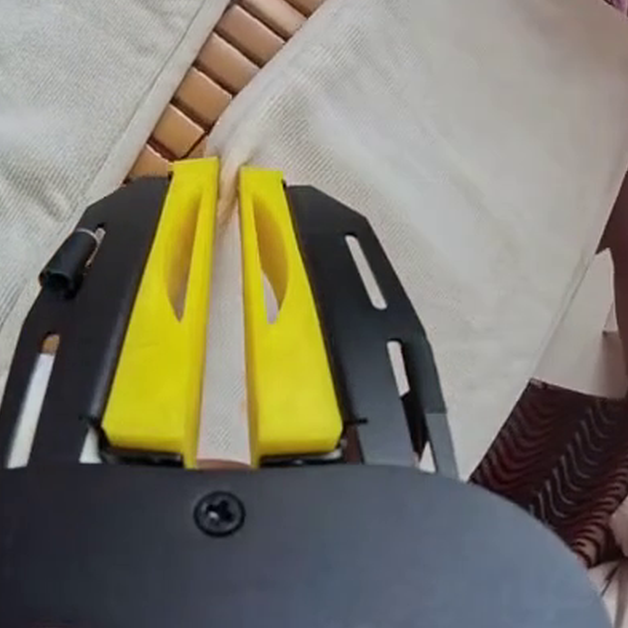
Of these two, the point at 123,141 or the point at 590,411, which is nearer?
the point at 123,141

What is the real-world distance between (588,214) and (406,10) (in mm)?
190

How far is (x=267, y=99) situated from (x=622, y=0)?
0.408 m

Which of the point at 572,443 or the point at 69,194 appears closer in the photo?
the point at 69,194

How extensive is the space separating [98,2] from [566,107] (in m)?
0.321

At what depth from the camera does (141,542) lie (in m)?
0.052

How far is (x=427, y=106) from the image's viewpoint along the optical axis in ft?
0.785

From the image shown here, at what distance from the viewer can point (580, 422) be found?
435 millimetres

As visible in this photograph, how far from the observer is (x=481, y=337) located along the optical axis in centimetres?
25.6

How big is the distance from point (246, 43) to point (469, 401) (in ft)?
0.764

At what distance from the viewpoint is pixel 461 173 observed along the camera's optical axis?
0.814ft

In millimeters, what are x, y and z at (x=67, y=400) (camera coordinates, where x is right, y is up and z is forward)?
(-38, -16, 66)

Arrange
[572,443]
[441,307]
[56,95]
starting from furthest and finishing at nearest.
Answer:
[572,443] > [441,307] > [56,95]

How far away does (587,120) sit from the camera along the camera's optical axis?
287 millimetres

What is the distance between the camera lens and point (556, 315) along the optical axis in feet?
0.905

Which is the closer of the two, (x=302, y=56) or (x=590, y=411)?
(x=302, y=56)

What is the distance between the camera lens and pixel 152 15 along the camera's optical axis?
18.2cm

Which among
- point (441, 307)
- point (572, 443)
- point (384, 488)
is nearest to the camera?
point (384, 488)

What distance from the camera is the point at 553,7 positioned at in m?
0.279

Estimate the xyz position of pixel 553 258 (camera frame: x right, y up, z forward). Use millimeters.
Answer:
(157, 27, 277)

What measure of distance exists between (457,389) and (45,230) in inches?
8.89

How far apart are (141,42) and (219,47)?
0.043 m

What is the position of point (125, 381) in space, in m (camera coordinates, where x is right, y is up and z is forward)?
(-0.030, -0.012, 0.071)
